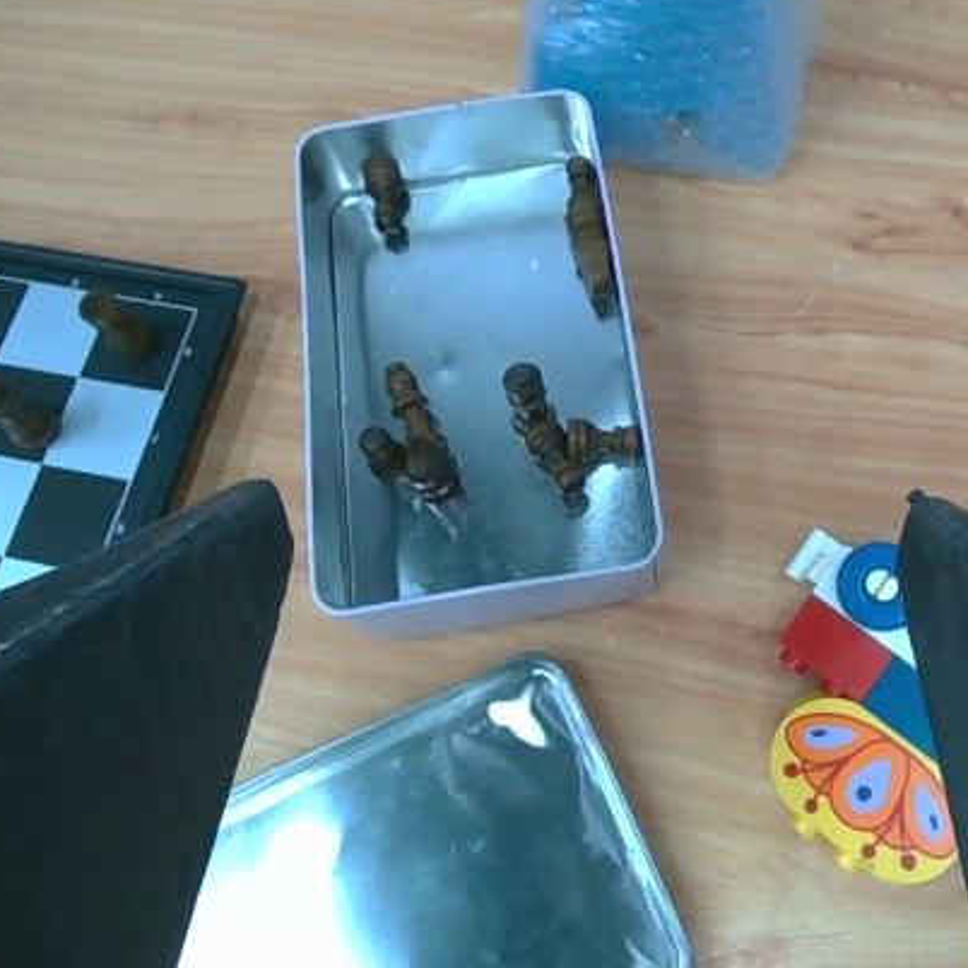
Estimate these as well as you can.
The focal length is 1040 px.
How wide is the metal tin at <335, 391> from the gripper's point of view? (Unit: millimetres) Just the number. 125
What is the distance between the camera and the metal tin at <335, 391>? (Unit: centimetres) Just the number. 38.8
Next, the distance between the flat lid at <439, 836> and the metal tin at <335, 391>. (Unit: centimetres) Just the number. 16.2
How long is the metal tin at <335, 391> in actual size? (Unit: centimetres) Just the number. 19.8
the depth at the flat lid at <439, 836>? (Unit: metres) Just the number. 0.344
